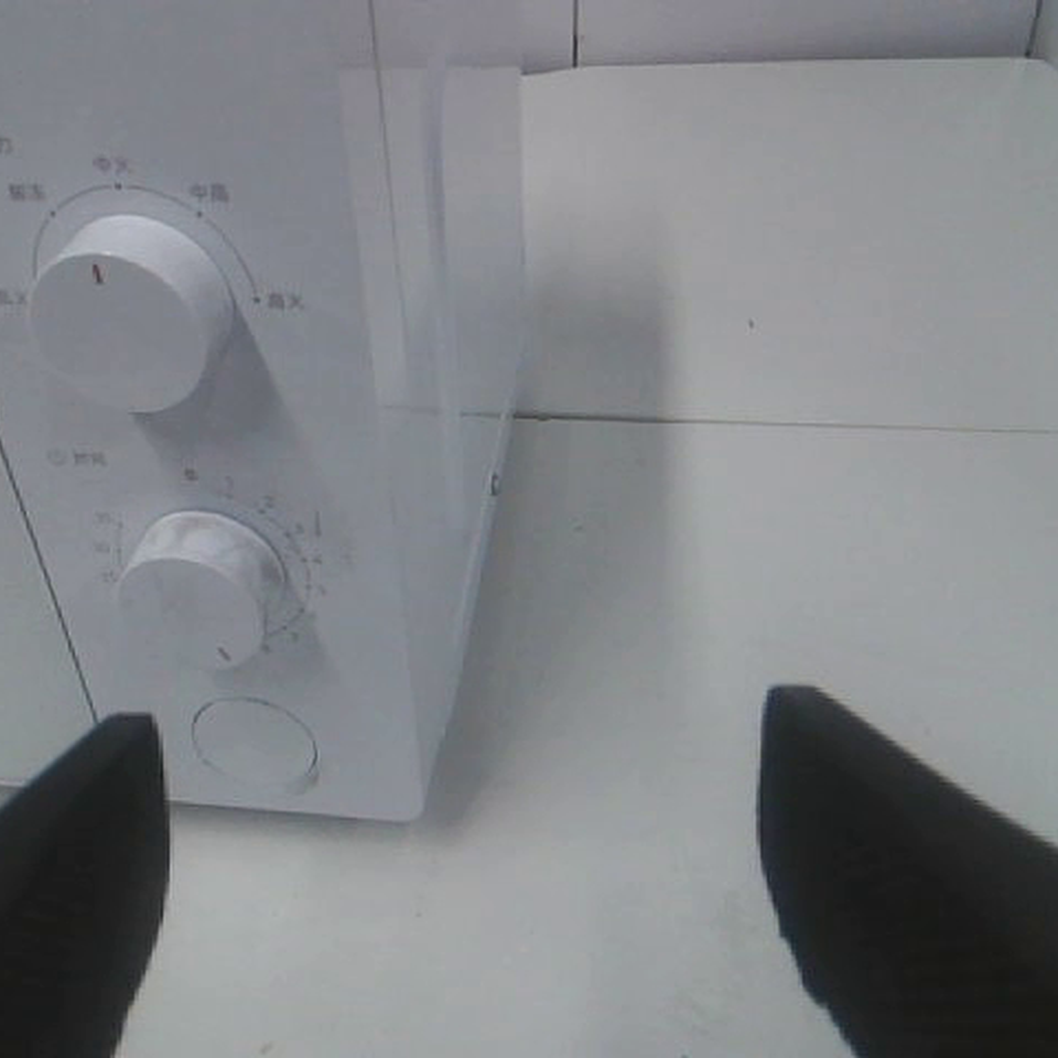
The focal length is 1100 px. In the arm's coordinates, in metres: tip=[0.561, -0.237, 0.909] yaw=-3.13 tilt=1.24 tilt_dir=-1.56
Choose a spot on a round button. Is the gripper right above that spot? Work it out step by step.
Round button: pixel (252, 743)
Where the gripper would land: below the image
Error right in the image ≈ -0.048 m
Error up in the image ≈ 0.117 m
Image right, in the arm's axes = (cos(yaw), sin(yaw)) = (cos(-3.13), sin(-3.13)) = (-1.000, -0.012)
Image up, in the arm's axes = (-sin(yaw), cos(yaw)) = (0.012, -1.000)
Move = error right · image right + error up · image up = -0.048 · (-1.000, -0.012) + 0.117 · (0.012, -1.000) = (0.049, -0.116) m
Goal = tip + move = (0.561, -0.237) + (0.049, -0.116) = (0.610, -0.353) m
Length of the move = √(0.049² + (-0.116)²) = 0.126 m
Lined up (within 0.02 m)? 0.126 ≥ 0.02, so no
